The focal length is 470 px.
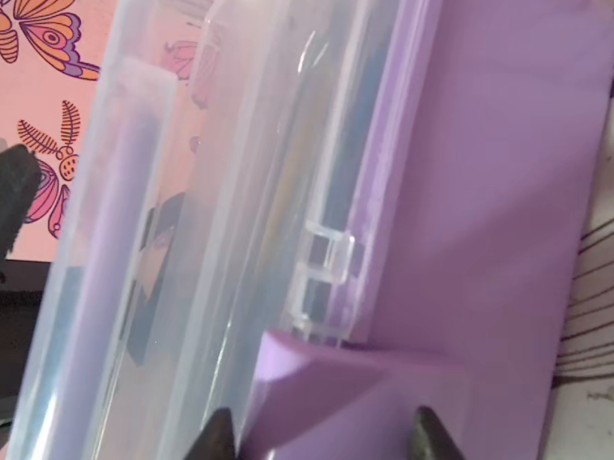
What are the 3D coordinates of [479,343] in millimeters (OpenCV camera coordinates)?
(43, 26, 119)

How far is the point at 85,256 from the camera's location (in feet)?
0.369

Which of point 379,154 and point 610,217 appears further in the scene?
point 610,217

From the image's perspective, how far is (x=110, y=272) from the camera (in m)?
0.113

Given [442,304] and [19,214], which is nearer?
[442,304]

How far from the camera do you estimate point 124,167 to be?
0.109m

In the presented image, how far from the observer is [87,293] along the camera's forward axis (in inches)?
4.44

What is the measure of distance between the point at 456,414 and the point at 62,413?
3.51 inches

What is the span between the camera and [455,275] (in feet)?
0.372

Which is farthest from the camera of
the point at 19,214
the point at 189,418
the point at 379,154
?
the point at 19,214

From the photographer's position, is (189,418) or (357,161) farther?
(189,418)

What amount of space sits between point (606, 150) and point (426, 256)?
0.210ft

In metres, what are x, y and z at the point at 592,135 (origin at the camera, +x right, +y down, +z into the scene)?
(0.080, -0.025, 0.125)

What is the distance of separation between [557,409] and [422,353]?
0.169 ft

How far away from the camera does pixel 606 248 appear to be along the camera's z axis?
0.124 metres

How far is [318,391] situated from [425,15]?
74 millimetres

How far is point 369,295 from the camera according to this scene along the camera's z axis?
3.98 inches

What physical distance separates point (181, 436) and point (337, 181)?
0.070 meters

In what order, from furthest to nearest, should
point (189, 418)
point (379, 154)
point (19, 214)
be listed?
1. point (19, 214)
2. point (189, 418)
3. point (379, 154)

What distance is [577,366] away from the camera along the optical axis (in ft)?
0.417

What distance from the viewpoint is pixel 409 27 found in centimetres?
9.5

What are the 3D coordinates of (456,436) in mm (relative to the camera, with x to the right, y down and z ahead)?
(34, 42, 109)

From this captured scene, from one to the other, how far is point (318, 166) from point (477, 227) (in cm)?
4.3
